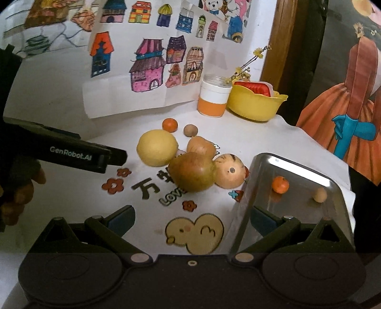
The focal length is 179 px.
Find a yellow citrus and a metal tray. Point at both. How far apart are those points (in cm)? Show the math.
Yellow citrus: pixel (157, 147), depth ≈ 24.7 cm
Metal tray: pixel (295, 166), depth ≈ 32.2 cm
Difference across the image ≈ 26.1 cm
Depth difference = 32.2 - 24.7 = 7.5 cm
Distance = √(difference across the image² + depth difference²) = √(26.1² + 7.5²) = 27.2 cm
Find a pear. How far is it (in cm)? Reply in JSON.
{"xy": [192, 171], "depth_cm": 21.4}
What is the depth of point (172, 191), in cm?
23.8
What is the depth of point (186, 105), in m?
0.47
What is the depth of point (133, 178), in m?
0.24
